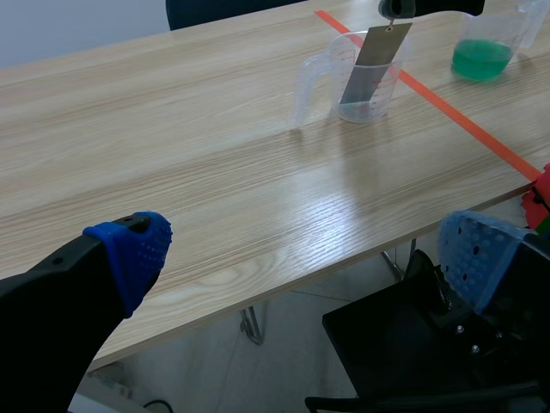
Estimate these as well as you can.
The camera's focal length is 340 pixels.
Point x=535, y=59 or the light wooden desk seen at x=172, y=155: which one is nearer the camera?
Of the two, point x=535, y=59 and the light wooden desk seen at x=172, y=155, the one nearest the camera is the light wooden desk seen at x=172, y=155.
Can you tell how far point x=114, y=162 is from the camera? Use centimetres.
In this image, the depth of point x=114, y=162 is roughly 42.1 cm.
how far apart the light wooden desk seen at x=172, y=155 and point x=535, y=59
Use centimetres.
The distance separating the light wooden desk seen at x=172, y=155 and point x=535, y=59 is roughly 56.5 cm.
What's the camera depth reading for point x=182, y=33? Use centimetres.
Point x=182, y=33 appears at a camera distance of 64.4 cm.
